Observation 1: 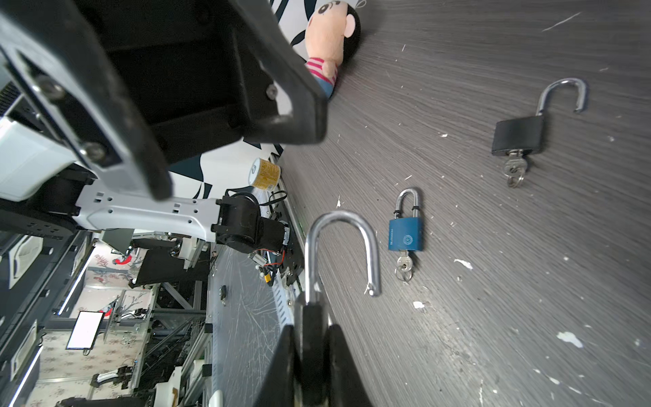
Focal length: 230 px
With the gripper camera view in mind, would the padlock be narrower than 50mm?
yes
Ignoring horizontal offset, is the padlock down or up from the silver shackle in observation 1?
down
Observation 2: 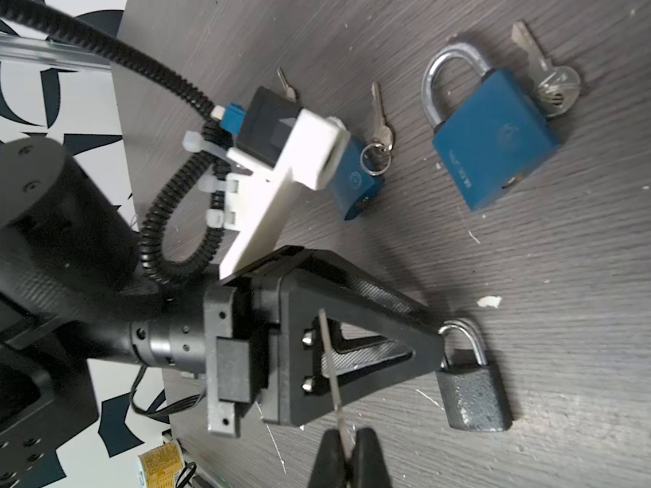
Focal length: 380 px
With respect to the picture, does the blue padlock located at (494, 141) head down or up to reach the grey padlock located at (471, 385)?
down
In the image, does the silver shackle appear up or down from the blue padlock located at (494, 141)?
up
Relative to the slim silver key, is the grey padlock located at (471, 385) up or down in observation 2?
down
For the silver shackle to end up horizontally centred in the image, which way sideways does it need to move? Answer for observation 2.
left
